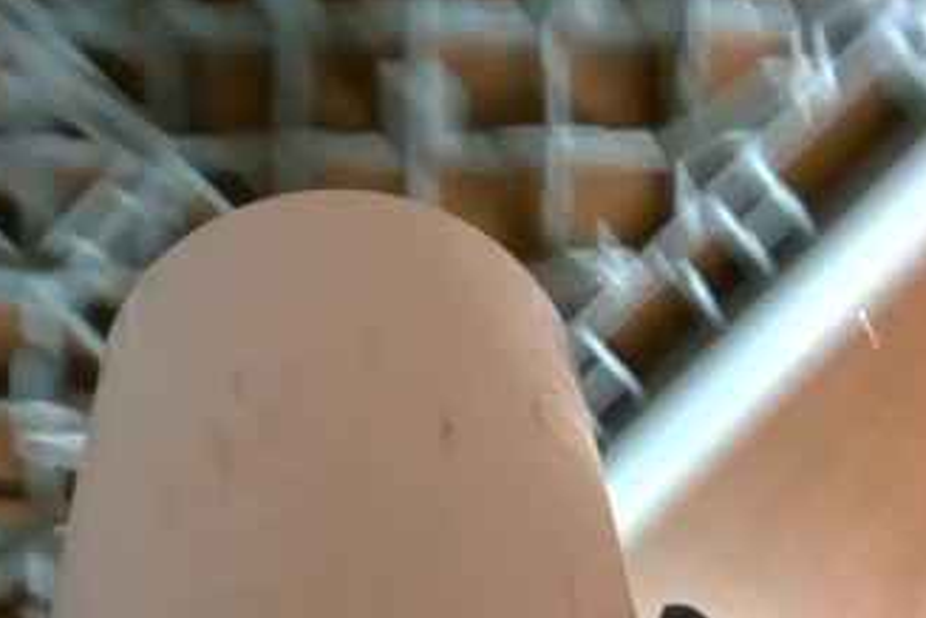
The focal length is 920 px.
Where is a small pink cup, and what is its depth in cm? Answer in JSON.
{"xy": [346, 503], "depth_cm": 8.0}
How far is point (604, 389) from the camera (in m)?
0.268
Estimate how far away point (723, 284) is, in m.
0.265
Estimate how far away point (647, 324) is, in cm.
26.6
